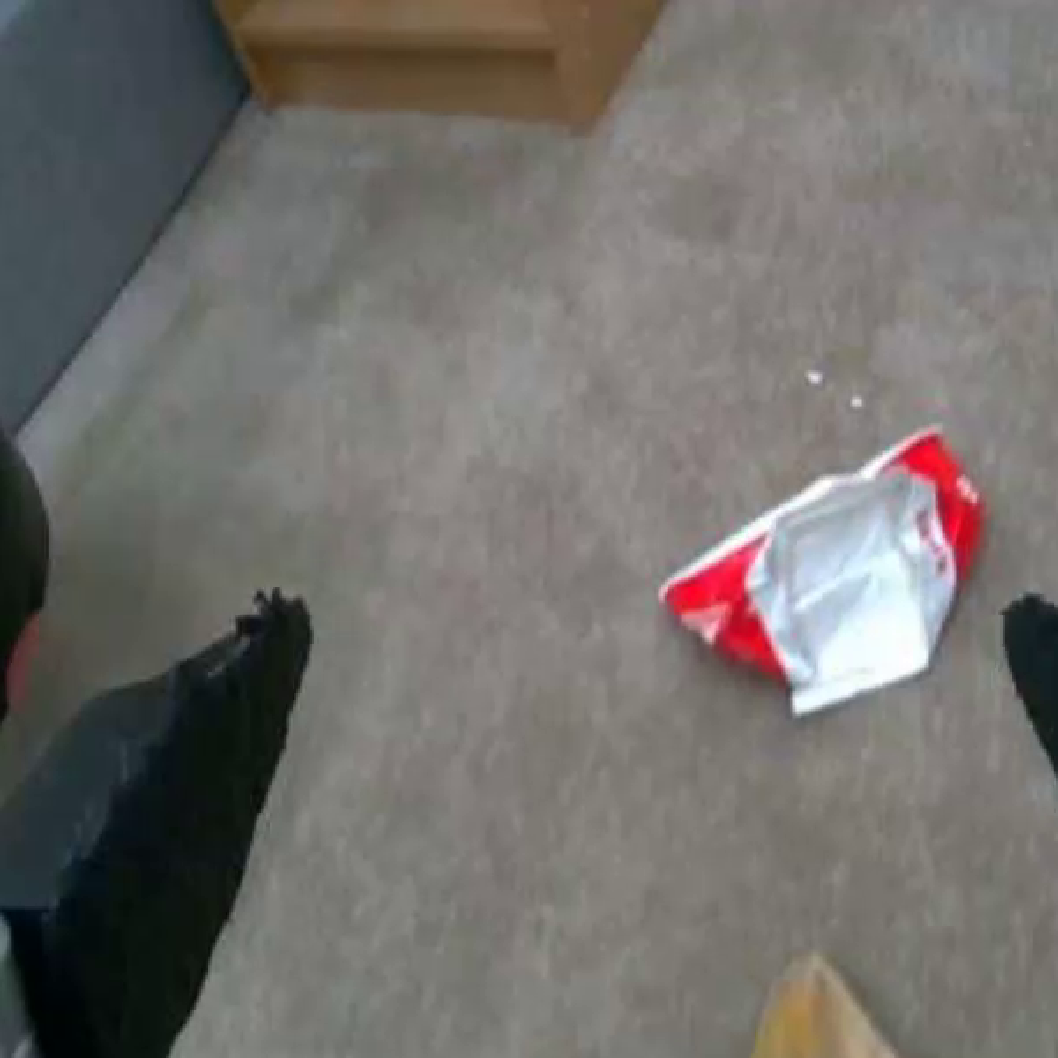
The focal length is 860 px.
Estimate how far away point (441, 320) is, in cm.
65.4
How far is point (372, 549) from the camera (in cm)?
56.4
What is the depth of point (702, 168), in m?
0.65
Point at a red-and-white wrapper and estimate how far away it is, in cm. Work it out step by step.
Location: (827, 596)
Edge pixels: (739, 658), (982, 505)
Span in pixels = sqrt((982 - 739)^2 + (658 - 505)^2) = 287 px
Physical span ≈ 13.3 cm
Depth = focal length * physical span / span in pixels = 860 * 13.3 / 287 = 39.9 cm
